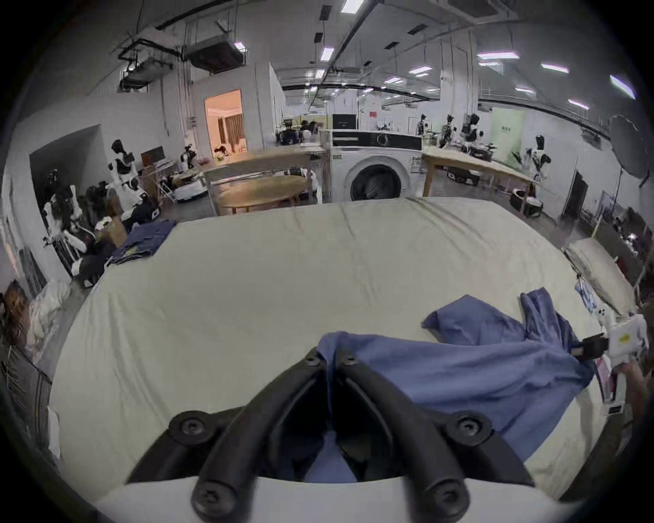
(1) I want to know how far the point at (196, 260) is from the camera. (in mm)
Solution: Looks like 469mm.
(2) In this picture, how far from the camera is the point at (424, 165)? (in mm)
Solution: About 1112mm.
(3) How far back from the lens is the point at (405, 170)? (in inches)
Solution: That's 42.4in.
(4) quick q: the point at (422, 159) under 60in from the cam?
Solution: Yes.
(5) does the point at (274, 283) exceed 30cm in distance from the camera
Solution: Yes.
